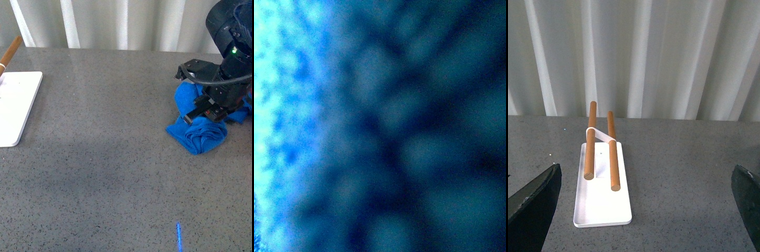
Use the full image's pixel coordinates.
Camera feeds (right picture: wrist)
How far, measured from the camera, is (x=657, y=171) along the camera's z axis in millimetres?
517

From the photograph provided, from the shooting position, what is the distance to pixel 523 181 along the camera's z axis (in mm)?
455

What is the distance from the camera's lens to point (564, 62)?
637 mm

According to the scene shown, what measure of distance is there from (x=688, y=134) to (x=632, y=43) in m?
0.326

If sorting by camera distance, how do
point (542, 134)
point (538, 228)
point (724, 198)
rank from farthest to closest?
point (542, 134) > point (724, 198) > point (538, 228)

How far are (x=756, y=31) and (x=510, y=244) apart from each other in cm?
72.0

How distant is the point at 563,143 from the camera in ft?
1.930

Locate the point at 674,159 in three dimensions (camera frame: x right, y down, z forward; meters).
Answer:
(0.106, 0.090, 0.559)

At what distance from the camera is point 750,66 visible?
2.154 feet

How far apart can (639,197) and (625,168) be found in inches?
3.73

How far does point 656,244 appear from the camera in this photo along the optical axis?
1.166ft

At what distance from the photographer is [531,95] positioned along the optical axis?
0.712 meters

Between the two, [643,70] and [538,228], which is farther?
[643,70]

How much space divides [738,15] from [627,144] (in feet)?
1.582

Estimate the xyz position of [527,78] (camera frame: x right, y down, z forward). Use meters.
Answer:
(-0.353, -0.157, 0.678)

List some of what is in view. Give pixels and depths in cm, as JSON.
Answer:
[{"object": "tray", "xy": [603, 207], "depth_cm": 41.0}]

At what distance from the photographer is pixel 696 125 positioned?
72.5 cm
